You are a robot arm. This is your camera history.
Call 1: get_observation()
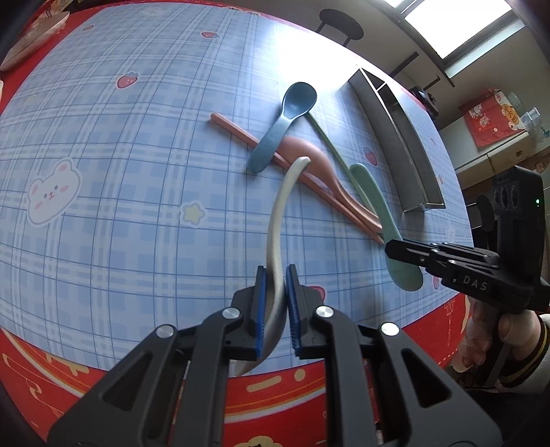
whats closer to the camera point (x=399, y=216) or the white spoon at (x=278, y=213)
the white spoon at (x=278, y=213)
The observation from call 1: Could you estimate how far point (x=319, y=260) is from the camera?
around 7.2 inches
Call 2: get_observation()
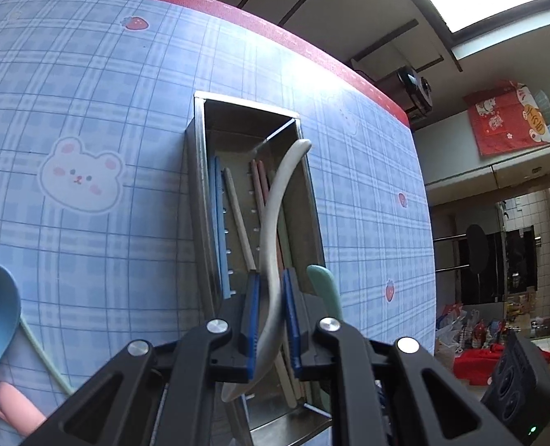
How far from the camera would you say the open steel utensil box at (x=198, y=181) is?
around 5.9 inches
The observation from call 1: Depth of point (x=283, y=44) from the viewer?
around 11.1 inches
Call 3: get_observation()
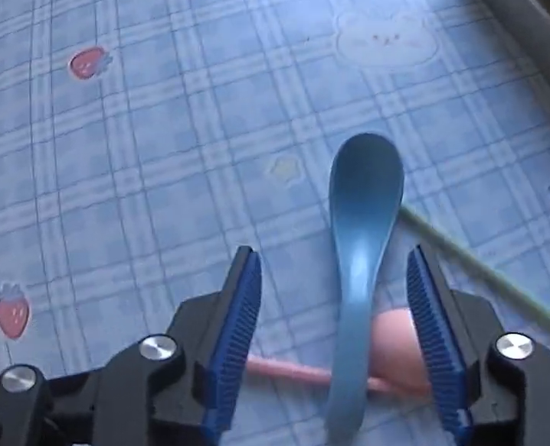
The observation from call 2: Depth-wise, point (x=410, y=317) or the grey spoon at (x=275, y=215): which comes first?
the grey spoon at (x=275, y=215)
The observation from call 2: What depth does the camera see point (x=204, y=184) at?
around 5.9 inches
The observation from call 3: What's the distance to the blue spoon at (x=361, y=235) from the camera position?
around 8.8 inches
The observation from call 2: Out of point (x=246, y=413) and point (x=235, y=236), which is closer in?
point (x=246, y=413)
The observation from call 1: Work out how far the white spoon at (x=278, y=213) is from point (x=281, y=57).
around 11.3 inches
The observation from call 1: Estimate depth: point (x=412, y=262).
around 6.1 inches
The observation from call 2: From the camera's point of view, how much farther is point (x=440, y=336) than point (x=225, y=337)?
around 66.9 inches
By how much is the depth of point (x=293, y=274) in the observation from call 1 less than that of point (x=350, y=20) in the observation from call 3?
6.7 inches
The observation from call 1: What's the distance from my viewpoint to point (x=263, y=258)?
around 6.4 inches
